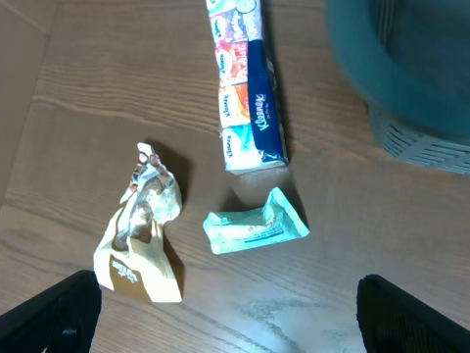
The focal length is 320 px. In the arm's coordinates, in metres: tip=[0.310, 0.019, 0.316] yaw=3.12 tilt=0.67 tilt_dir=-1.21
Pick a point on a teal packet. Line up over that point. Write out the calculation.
Teal packet: pixel (270, 225)
Where the gripper would land: (299, 242)
Gap right in the picture: about -0.029 m
Gap up in the picture: about 0.021 m
Picture right, in the arm's axes = (cos(yaw), sin(yaw)) = (cos(3.12), sin(3.12)) = (-1.000, 0.022)
Picture up, in the arm's axes = (-sin(yaw), cos(yaw)) = (-0.022, -1.000)
Move = gap right * picture right + gap up * picture up = -0.029 * (-1.000, 0.022) + 0.021 * (-0.022, -1.000) = (0.029, -0.022) m
Goal = tip + move = (0.310, 0.019) + (0.029, -0.022) = (0.339, -0.003) m
Distance to move = sqrt(0.029^2 + (-0.022)^2) = 0.036 m
Lined up before moving (within 0.02 m)? 0.036 >= 0.02, so no
